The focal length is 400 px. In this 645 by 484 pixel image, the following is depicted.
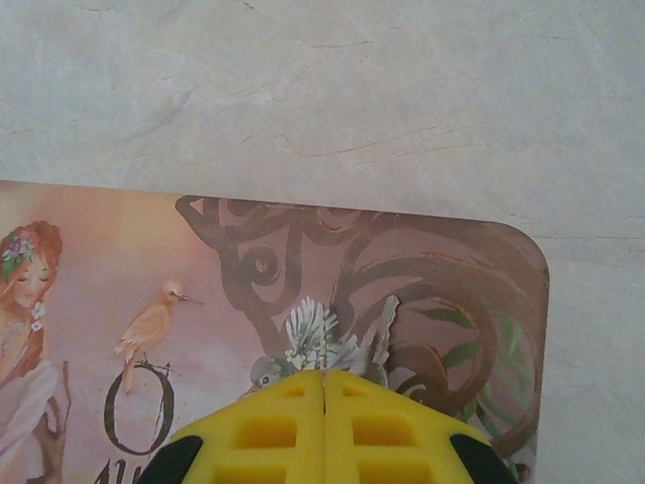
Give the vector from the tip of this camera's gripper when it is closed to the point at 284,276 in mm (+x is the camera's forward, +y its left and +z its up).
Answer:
(33, 12, 25)

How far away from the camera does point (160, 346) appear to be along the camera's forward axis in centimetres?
12.7

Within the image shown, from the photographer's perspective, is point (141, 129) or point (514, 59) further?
point (141, 129)

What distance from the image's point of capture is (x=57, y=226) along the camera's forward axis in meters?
0.15

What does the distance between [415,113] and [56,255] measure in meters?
0.17

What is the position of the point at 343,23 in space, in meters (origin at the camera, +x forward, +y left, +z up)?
(0.228, -0.015, 0.127)

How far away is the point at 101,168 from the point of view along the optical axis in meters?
0.26

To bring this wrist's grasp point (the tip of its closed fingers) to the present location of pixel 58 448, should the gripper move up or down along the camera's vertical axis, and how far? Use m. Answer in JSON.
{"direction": "down", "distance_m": 0.032}

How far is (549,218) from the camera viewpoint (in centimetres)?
17.5

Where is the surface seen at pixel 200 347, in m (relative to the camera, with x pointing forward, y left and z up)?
(0.124, 0.037, -0.033)

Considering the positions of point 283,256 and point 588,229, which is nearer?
point 283,256

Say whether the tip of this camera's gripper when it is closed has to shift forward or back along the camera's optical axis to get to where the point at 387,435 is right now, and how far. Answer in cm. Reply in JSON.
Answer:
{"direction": "back", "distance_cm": 2.0}

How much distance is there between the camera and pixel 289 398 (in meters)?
0.08

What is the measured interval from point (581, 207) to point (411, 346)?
0.377ft

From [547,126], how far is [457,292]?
4.58 inches

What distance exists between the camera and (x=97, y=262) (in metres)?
0.14

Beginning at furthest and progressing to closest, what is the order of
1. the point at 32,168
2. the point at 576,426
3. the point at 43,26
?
1. the point at 43,26
2. the point at 32,168
3. the point at 576,426

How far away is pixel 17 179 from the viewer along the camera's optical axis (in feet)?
0.93

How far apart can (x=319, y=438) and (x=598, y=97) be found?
0.20m

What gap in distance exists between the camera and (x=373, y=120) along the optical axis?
210 millimetres

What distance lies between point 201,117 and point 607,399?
251mm

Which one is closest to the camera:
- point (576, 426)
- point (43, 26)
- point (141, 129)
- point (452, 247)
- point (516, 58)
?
point (452, 247)

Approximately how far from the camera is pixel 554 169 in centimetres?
17.9

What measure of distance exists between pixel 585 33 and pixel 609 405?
168 millimetres

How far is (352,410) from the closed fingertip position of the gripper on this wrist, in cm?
2.2

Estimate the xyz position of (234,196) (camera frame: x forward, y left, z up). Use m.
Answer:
(0.227, 0.048, 0.027)

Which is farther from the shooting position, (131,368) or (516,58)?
(516,58)
